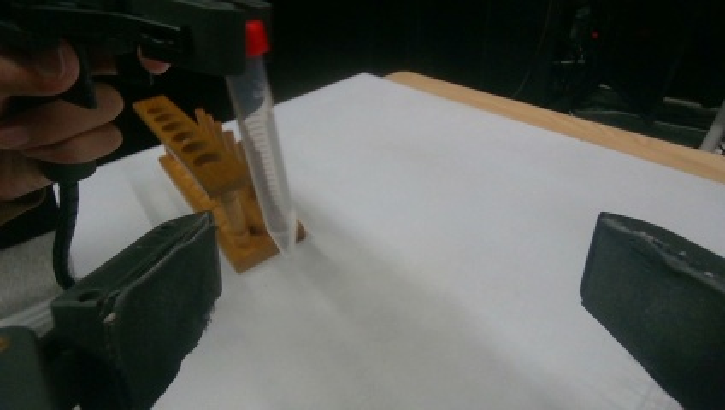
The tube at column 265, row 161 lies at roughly 16 cm from the camera.
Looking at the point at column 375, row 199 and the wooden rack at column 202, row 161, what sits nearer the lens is the wooden rack at column 202, row 161.
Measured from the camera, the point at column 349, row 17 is 135 cm away.
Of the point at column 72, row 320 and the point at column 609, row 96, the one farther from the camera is the point at column 609, row 96.
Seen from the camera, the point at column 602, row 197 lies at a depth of 34 cm.
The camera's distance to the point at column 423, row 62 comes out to 165 cm.
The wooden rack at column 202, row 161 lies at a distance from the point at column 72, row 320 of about 27 cm.
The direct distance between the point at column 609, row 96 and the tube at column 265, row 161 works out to 228 cm.
